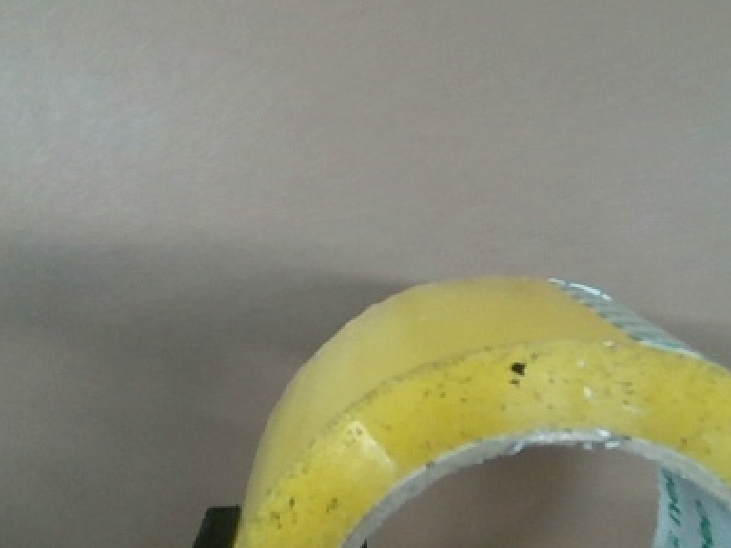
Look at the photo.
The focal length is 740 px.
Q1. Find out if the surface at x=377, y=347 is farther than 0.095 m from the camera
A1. yes

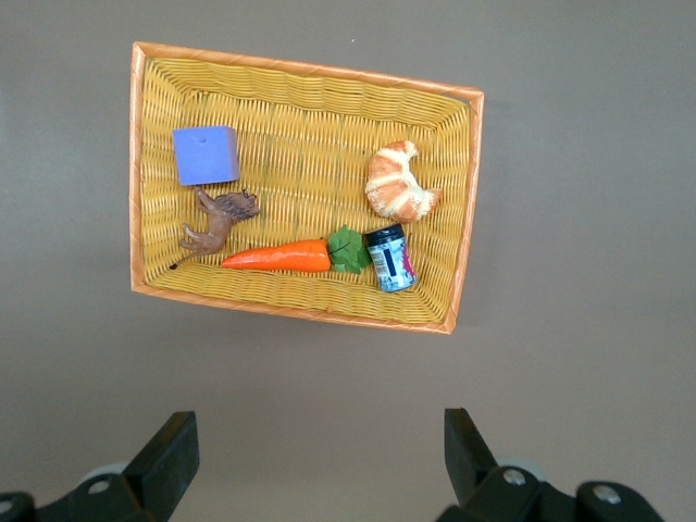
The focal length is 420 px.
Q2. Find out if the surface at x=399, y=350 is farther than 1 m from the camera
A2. no

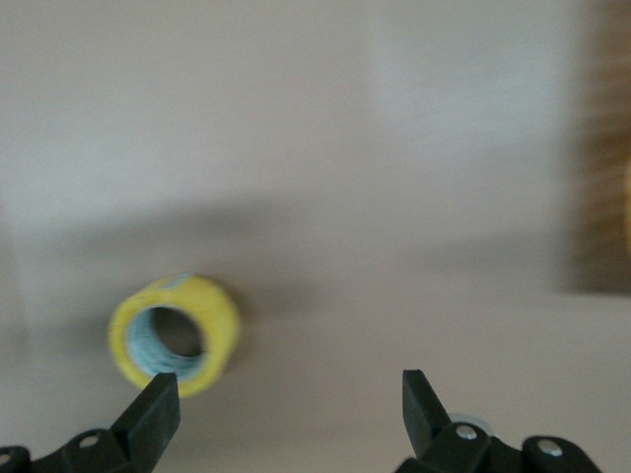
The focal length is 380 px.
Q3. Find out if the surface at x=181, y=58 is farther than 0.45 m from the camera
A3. no

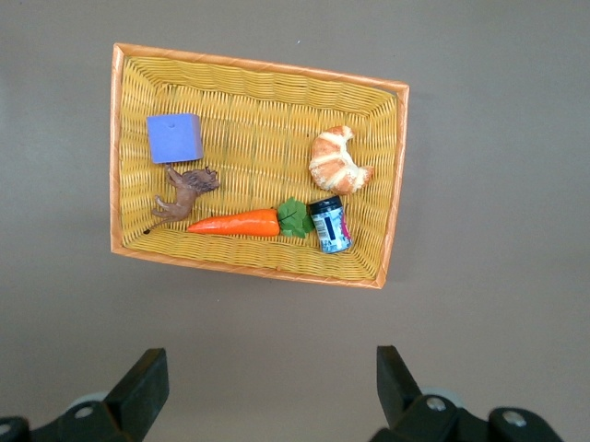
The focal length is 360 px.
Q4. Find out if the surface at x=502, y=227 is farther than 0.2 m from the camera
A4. yes

